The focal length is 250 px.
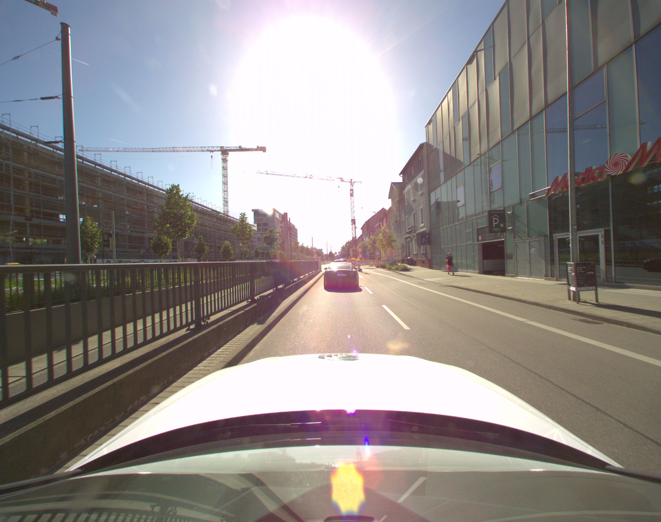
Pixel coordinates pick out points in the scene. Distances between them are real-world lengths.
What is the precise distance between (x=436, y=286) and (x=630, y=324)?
8947mm

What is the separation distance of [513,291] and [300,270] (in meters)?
10.2

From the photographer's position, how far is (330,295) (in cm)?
1094

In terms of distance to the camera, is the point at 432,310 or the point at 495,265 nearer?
the point at 432,310

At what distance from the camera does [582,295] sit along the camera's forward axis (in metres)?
8.69

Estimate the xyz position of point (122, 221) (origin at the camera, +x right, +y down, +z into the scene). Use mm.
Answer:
(-44803, -7879, 52084)

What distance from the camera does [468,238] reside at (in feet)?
70.7

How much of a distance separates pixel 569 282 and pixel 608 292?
228 centimetres

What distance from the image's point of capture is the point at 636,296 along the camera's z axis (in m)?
8.01

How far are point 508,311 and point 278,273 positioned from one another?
24.6ft

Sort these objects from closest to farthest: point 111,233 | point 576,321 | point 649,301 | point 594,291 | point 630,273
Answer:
point 576,321 < point 649,301 < point 594,291 < point 111,233 < point 630,273

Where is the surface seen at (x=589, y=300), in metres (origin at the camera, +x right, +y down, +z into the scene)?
(8.10, 1.28, 7.88)

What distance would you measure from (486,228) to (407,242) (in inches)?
832

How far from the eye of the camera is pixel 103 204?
171ft

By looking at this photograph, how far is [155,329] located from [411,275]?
22356mm

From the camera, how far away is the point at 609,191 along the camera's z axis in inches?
402

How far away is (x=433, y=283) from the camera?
650 inches

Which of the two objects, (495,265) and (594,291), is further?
(495,265)

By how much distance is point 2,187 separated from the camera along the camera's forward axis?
33327 millimetres

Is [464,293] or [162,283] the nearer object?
[162,283]

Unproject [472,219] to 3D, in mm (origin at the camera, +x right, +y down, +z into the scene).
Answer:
(11510, -3309, 20658)

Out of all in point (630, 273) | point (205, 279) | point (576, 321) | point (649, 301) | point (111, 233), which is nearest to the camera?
point (205, 279)

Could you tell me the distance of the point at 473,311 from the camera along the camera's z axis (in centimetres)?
730
